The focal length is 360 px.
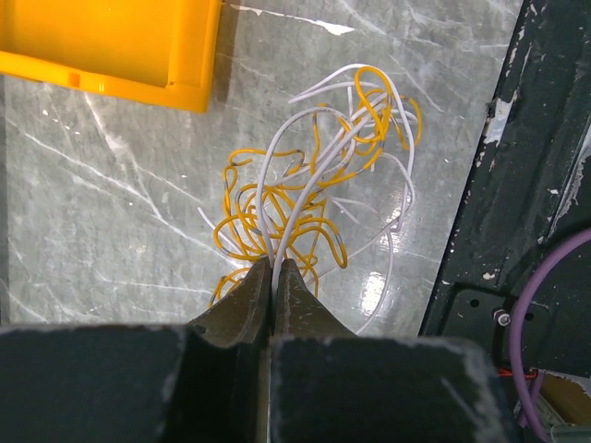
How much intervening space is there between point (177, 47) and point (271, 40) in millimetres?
68

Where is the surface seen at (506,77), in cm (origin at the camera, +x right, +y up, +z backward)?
(14.3, 9.9, -24.1)

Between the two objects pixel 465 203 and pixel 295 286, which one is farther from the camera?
pixel 465 203

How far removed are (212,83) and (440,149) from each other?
0.17 m

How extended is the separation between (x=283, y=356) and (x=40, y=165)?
0.33 meters

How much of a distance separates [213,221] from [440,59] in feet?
0.65

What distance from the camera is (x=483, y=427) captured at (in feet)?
0.10

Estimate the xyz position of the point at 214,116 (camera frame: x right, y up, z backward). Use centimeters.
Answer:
(-5.9, 7.9, -26.5)

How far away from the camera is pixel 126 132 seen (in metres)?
0.27

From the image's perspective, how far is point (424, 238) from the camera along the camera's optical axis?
0.877ft

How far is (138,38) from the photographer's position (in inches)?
10.17

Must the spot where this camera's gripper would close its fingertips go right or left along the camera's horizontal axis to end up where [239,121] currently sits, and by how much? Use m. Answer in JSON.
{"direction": "left", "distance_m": 0.034}

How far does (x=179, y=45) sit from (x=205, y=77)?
0.02 metres

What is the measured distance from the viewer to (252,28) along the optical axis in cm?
25.1

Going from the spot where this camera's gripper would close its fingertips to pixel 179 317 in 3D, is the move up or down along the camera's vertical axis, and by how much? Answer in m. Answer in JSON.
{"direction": "down", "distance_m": 0.060}

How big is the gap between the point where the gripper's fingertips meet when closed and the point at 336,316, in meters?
0.15

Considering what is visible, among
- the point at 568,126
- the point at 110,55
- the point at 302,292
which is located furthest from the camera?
the point at 110,55

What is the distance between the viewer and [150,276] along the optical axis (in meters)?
0.29

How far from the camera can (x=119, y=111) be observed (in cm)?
27.2

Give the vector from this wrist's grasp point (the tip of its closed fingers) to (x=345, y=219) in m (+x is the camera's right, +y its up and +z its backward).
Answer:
(0.044, 0.021, -0.121)

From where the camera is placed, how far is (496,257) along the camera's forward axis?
0.26m

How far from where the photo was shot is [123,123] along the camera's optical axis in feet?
0.90

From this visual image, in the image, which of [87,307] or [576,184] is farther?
[87,307]

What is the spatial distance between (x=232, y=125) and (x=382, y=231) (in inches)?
5.33

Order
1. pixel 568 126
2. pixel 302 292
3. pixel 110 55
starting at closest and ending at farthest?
pixel 302 292, pixel 568 126, pixel 110 55

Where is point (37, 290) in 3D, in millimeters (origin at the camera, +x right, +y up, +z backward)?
(-221, -57, -308)
